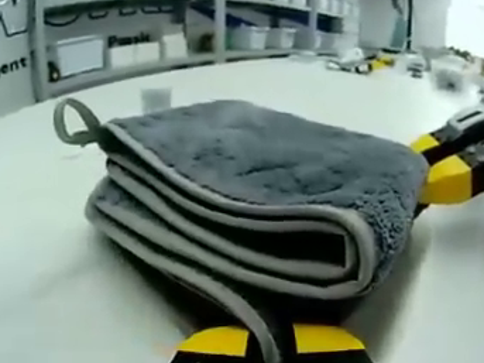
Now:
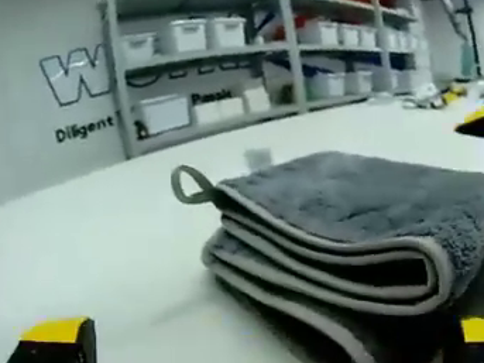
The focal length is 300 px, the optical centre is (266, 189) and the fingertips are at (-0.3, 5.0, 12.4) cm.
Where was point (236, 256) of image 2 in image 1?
[118, 208]
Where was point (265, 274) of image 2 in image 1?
[151, 233]
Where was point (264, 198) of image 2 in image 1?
[155, 142]
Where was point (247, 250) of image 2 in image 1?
[131, 202]
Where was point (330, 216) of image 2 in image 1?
[229, 170]
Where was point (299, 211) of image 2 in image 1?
[194, 160]
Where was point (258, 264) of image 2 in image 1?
[144, 220]
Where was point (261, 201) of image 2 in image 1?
[151, 145]
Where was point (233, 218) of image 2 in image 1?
[119, 163]
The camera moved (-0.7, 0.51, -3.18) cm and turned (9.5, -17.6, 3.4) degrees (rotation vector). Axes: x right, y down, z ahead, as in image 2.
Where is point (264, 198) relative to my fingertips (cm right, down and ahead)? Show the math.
Match in image 1: (155, 142)
Lens distortion: too large to triangulate
Depth by eye ≈ 19.1 cm
Right of the camera = (x − centre x) × depth ÷ focal length = (264 − 266) × 19.1 ÷ 300 = -0.1 cm
Down from the camera = (y − centre y) × depth ÷ focal length = (198 − 189) × 19.1 ÷ 300 = 0.6 cm
From the fingertips = (right, down, depth) − fingertips = (-0.1, 0.6, 19.1) − (-0.3, 5.0, 12.4) = (0.2, -4.4, 6.7) cm
Between the fingers? no
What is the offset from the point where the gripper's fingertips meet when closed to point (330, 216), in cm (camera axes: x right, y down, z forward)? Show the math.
Match in image 1: (229, 170)
Lens distortion: small
Corrected for the turn = (229, 170) rotated by (-9.5, 17.6, -3.4) degrees = (323, 220)
Shift in x = 323 − 330 = -7 px, too small to triangulate
Depth by eye ≈ 15.5 cm
Right of the camera = (x − centre x) × depth ÷ focal length = (330 − 266) × 15.5 ÷ 300 = 3.3 cm
Down from the camera = (y − centre y) × depth ÷ focal length = (216 − 189) × 15.5 ÷ 300 = 1.4 cm
From the fingertips = (right, down, depth) − fingertips = (3.3, 1.4, 15.5) − (-0.3, 5.0, 12.4) = (3.6, -3.6, 3.1) cm
Between the fingers? no
